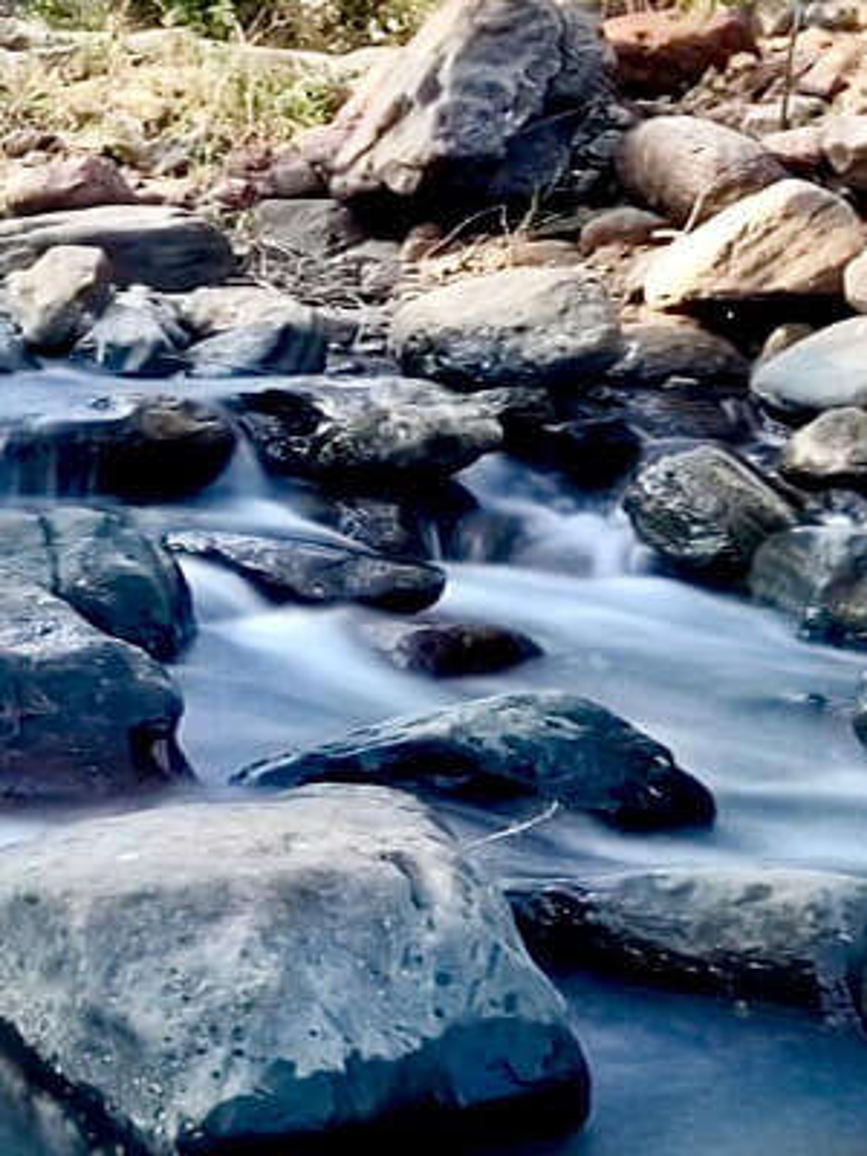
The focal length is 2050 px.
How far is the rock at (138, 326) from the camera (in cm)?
658.4
